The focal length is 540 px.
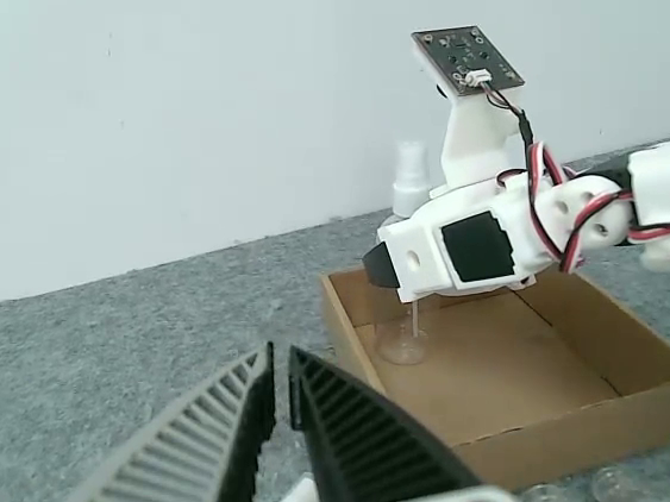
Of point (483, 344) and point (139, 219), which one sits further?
point (139, 219)

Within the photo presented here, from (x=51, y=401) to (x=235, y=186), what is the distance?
23.7 centimetres

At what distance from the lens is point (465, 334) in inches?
15.08

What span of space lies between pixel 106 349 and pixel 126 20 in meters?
0.248

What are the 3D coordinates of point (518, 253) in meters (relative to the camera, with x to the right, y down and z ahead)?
(0.067, 0.001, 0.197)

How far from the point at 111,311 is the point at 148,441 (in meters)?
0.387

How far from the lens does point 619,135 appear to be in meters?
0.651

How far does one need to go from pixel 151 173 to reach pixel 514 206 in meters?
0.357

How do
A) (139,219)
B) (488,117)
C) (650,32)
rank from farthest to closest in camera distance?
(650,32) → (139,219) → (488,117)

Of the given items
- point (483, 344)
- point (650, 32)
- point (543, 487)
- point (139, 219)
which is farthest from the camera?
point (650, 32)

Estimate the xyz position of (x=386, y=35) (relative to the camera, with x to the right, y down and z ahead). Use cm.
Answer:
(4.6, -19.4, 48.8)

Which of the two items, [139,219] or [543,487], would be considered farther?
[139,219]

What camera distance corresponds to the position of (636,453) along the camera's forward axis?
288 mm

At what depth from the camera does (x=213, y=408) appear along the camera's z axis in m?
0.102

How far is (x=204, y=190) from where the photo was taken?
1.620 feet

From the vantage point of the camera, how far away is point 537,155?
0.638 ft

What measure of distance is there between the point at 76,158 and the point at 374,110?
267 mm

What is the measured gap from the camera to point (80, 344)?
0.411 metres

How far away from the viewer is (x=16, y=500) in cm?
29.6

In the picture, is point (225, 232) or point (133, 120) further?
point (225, 232)

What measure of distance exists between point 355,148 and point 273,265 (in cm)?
14.4

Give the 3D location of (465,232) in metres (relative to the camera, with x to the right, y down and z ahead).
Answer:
(0.051, -0.007, 0.212)

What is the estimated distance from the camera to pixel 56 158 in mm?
435
